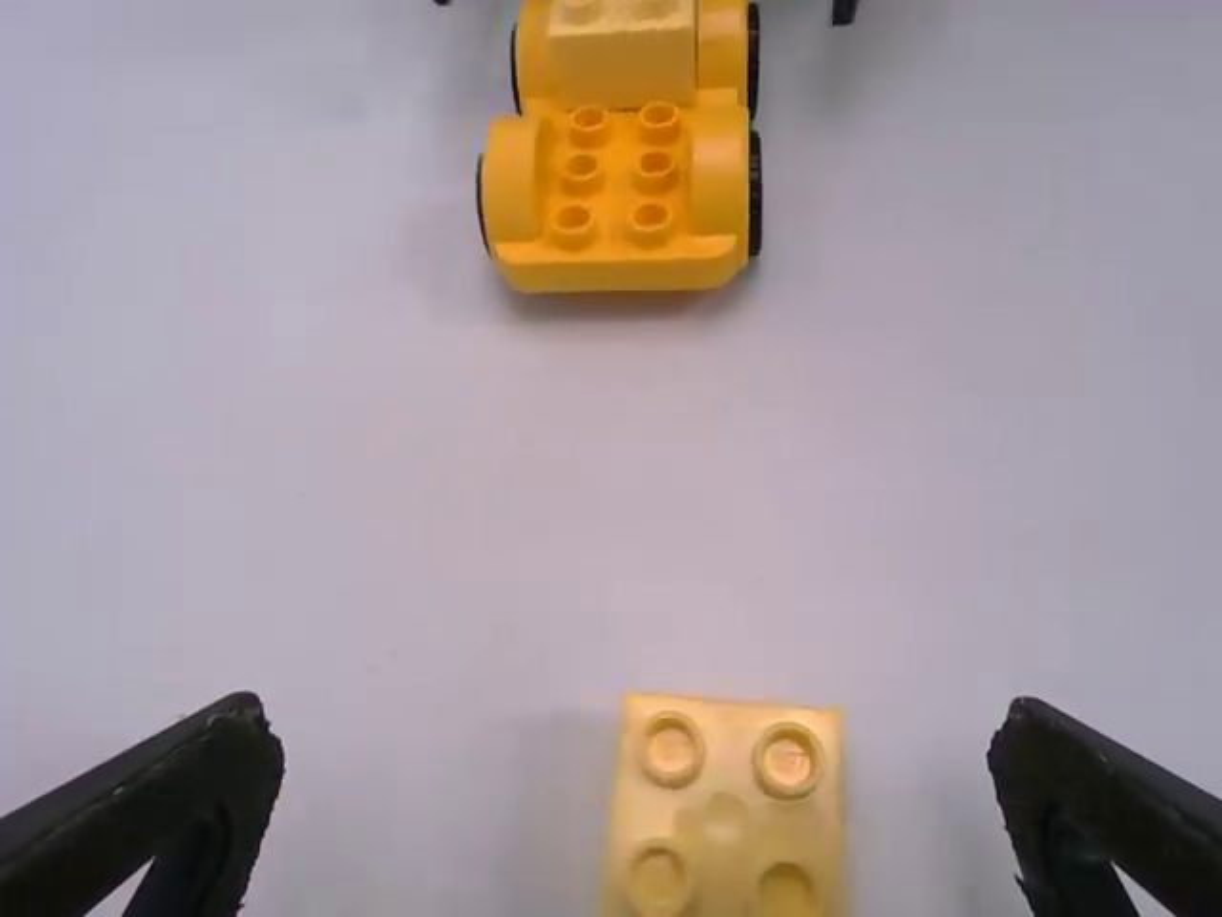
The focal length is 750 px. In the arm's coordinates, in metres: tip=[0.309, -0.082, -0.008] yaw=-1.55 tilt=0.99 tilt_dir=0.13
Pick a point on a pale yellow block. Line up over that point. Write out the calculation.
Pale yellow block: at (617, 52)
Spot straight below the gripper: (647, 753)
Offset right in the image ≈ -0.001 m
Offset up in the image ≈ 0.143 m
Image right, in the arm's axes = (cos(yaw), sin(yaw)) = (cos(-1.55), sin(-1.55)) = (0.021, -1.000)
Image up, in the arm's axes = (-sin(yaw), cos(yaw)) = (1.000, 0.021)
Move = offset right × image right + offset up × image up = -0.001 × (0.021, -1.000) + 0.143 × (1.000, 0.021) = (0.143, 0.004) m
Goal = tip + move = (0.309, -0.082) + (0.143, 0.004) = (0.452, -0.078) m
Length of the move = √(0.143² + 0.004²) = 0.143 m
Lined up already (within 0.02 m)? 0.143 ≥ 0.02, so no
